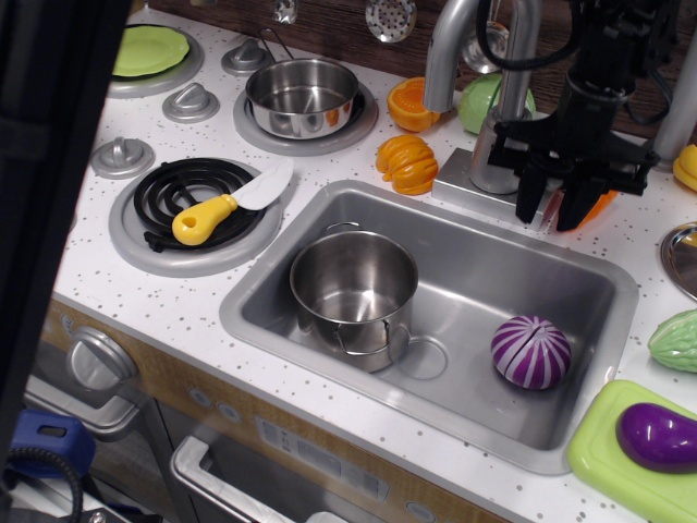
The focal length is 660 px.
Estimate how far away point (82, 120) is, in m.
0.150
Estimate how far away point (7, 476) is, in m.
0.196
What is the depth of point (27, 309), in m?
0.169
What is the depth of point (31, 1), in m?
0.132
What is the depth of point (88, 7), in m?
0.136
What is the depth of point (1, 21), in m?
0.140
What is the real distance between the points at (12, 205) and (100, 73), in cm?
3.6
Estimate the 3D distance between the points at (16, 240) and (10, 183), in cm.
1.6
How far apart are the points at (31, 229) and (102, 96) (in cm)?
3.6
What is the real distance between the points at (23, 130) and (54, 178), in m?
0.015
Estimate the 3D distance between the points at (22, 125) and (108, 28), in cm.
2.8
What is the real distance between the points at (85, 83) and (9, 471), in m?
0.122
